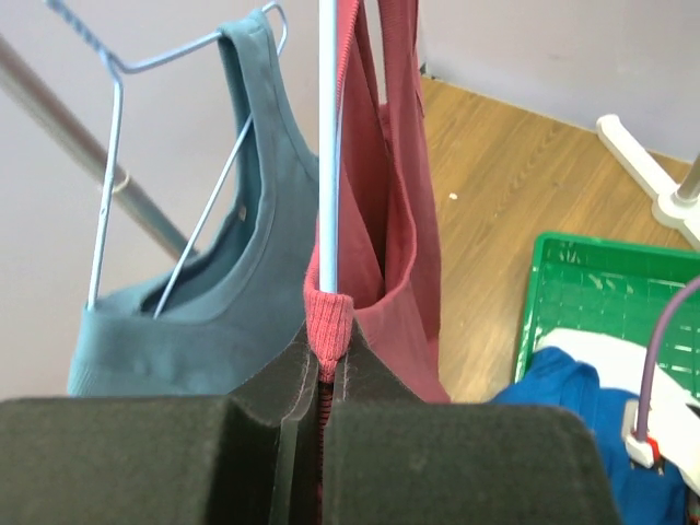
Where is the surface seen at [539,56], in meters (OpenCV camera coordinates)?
(0.313, -0.354, 0.710)

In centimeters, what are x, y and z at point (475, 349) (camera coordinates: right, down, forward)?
(16.4, 10.9, 57.3)

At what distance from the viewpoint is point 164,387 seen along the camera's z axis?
10.93 inches

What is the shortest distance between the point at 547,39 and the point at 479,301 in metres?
0.441

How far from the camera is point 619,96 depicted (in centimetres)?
67.8

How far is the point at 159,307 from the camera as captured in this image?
28.5cm

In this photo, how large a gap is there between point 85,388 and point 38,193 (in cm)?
32.3

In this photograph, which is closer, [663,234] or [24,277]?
[24,277]

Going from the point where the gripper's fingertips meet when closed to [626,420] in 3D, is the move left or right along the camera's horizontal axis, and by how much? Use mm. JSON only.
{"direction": "right", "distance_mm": 239}

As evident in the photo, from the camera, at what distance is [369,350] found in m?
0.106

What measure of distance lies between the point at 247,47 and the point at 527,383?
0.442 m

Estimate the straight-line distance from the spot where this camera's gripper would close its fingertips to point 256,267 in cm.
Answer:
23.8

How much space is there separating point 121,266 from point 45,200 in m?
0.133

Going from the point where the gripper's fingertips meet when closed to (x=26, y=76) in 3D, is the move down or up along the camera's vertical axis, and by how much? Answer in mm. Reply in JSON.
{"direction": "up", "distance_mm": 127}

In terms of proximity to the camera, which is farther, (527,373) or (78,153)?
(527,373)

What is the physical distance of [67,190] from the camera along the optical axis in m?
0.477

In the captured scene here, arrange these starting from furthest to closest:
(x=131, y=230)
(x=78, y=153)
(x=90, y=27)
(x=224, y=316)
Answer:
(x=131, y=230) > (x=90, y=27) > (x=224, y=316) > (x=78, y=153)

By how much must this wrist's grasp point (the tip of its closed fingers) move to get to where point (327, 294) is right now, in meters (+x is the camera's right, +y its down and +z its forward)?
(0.000, -0.012, -0.046)

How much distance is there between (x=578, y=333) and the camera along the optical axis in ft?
1.804

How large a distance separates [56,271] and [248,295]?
304mm

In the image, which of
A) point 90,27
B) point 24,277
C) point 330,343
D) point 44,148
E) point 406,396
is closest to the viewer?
point 406,396

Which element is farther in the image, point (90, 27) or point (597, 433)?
point (597, 433)

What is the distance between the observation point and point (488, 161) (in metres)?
0.718

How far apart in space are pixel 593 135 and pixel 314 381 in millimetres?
772

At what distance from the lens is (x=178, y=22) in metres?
0.475

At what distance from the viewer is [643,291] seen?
558mm

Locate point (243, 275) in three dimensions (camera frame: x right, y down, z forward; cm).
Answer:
(-9.1, 0.6, 35.8)
